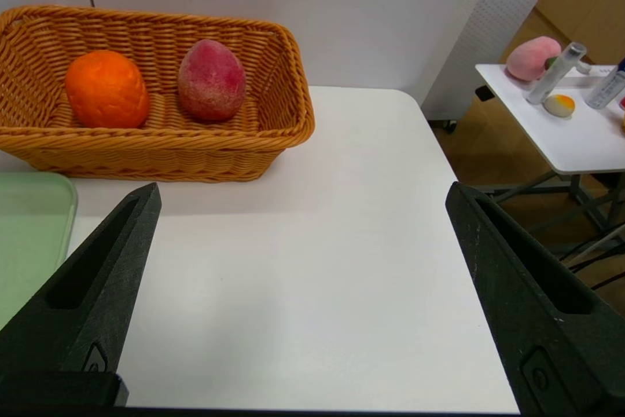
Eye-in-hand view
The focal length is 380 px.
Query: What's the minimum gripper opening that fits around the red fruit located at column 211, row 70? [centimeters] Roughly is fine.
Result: 7 cm
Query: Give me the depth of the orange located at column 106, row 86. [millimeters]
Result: 339 mm
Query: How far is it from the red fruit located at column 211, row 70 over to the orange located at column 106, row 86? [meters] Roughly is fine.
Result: 0.10 m
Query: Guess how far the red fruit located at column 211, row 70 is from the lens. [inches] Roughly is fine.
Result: 15 in
